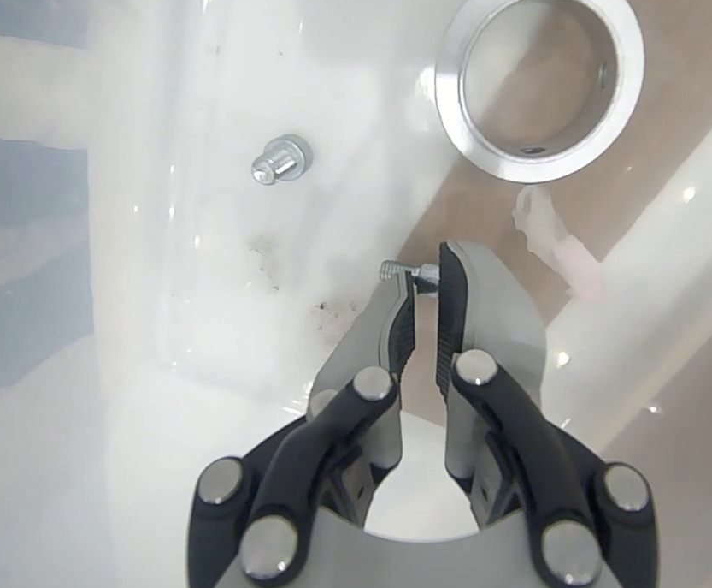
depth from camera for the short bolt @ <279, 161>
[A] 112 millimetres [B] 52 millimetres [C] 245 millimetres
A
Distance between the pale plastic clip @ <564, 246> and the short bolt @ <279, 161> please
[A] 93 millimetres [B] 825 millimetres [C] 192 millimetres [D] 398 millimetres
A
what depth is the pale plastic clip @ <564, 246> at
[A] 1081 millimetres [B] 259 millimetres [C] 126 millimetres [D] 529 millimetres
C
